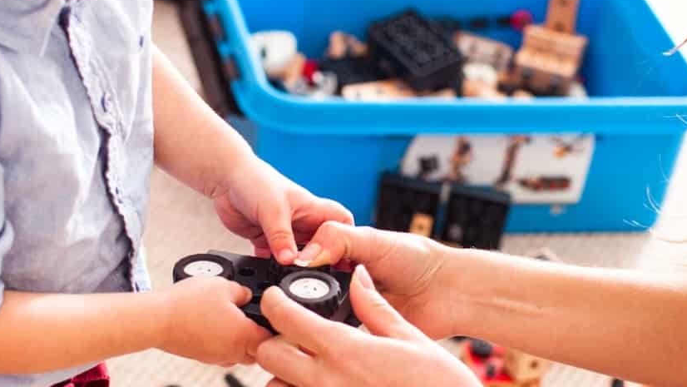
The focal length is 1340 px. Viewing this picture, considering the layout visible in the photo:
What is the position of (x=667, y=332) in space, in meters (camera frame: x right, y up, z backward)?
(0.24, -0.10, -1.01)

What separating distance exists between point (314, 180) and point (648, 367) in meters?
0.60

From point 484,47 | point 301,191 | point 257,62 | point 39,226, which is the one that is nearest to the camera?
point 39,226

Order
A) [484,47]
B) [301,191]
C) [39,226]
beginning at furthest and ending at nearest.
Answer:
[484,47] → [301,191] → [39,226]

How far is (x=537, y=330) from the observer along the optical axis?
3.39ft

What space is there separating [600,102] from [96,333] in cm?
83

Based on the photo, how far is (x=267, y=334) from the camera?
2.89ft

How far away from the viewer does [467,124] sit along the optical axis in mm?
1473

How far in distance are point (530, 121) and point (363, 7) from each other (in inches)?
16.2

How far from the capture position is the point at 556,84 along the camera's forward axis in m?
1.75

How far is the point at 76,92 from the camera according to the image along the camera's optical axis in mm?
796

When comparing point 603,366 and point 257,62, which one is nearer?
point 603,366

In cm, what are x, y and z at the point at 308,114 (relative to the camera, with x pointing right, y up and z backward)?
(-4, 9, -145)

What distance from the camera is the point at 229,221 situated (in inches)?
39.5

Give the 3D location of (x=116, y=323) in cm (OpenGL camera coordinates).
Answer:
(-14, -8, -80)

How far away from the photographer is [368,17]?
1825 mm

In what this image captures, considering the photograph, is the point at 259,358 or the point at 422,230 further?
the point at 422,230

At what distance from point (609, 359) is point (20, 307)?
470 mm

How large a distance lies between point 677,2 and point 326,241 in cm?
125

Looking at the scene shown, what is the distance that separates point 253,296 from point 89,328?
0.43ft

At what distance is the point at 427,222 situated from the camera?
154 centimetres

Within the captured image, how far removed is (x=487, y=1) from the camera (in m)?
1.83
